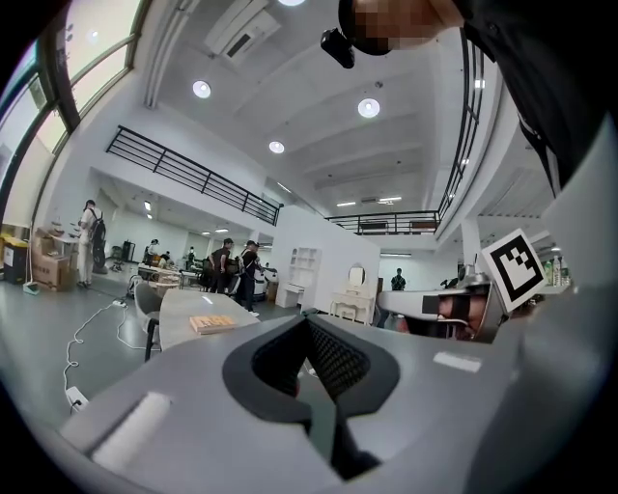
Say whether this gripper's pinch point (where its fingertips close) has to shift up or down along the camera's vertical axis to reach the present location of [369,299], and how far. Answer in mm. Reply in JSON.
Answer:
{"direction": "down", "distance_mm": 1212}

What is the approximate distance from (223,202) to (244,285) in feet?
8.733

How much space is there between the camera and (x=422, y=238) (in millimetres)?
4050

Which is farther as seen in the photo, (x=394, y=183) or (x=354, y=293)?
(x=394, y=183)

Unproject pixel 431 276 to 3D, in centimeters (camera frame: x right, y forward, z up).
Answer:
(462.2, 428.4, -121.1)

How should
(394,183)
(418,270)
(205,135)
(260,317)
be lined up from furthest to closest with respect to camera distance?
1. (394,183)
2. (418,270)
3. (205,135)
4. (260,317)

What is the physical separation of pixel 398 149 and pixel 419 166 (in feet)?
4.367

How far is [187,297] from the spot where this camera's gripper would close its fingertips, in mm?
1487

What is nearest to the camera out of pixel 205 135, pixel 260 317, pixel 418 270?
pixel 260 317

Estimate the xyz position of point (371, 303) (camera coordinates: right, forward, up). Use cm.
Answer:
(153.8, 305.9, -139.2)

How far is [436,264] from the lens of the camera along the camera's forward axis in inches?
167.95

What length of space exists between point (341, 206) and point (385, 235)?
3935mm

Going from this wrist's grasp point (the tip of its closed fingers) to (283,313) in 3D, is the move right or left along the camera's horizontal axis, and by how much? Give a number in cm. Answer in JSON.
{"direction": "left", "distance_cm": 53.8}

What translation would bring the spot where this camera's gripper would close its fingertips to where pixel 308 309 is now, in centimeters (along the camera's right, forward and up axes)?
(9.4, 367.4, -175.4)

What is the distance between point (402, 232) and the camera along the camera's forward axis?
4687 mm

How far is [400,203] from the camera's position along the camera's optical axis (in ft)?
22.760

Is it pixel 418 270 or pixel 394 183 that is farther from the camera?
pixel 394 183

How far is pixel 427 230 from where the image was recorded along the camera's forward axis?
13.869 feet

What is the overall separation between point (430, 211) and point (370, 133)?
3.346m

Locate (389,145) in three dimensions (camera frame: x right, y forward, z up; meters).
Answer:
(3.029, 4.188, 3.520)

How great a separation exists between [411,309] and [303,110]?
5537 mm

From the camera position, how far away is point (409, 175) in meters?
5.149

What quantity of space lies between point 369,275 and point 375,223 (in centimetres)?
255.3

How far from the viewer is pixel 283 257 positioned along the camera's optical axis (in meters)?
4.882

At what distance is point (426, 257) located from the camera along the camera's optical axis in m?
4.555

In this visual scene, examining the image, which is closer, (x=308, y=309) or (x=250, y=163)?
(x=308, y=309)

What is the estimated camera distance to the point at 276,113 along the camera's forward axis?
377.4 centimetres
